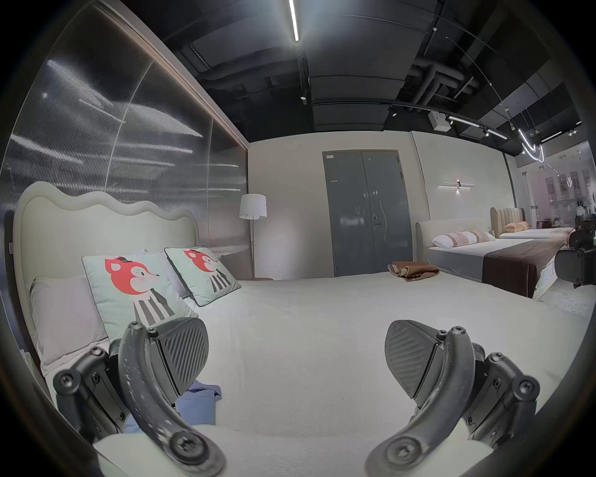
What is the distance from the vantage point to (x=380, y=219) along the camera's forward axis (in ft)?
9.13

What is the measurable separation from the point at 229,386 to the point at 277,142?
346.9 cm

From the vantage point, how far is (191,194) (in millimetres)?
1532

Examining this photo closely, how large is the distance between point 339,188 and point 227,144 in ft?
6.42

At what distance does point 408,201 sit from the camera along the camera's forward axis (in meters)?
2.71

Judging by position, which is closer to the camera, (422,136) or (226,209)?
(226,209)

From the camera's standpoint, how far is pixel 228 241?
88.94 inches

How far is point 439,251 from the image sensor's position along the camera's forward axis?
2059mm

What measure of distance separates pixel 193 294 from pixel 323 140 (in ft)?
10.25

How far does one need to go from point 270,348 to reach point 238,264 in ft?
7.09

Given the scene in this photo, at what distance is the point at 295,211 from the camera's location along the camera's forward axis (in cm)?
293.7

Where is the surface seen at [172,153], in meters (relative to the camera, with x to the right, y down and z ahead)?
(-1.150, -0.767, 1.217)

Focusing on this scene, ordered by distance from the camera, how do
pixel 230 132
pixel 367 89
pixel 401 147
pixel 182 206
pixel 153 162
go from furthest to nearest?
pixel 401 147 > pixel 230 132 > pixel 367 89 > pixel 182 206 > pixel 153 162

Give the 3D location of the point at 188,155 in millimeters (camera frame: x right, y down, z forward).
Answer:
(-1130, -852, 1452)

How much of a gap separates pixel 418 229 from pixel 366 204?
1.04 meters

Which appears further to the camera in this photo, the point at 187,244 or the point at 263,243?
the point at 263,243

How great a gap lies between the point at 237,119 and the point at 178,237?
3.23 m

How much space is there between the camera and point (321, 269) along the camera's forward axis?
9.472 feet

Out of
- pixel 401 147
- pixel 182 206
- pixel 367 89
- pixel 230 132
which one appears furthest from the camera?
pixel 401 147

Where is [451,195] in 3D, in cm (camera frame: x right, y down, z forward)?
(299.5, -84.0, 255.4)

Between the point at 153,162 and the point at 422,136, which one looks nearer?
the point at 153,162

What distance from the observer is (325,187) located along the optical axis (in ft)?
9.47

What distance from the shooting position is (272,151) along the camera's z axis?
118.66 inches
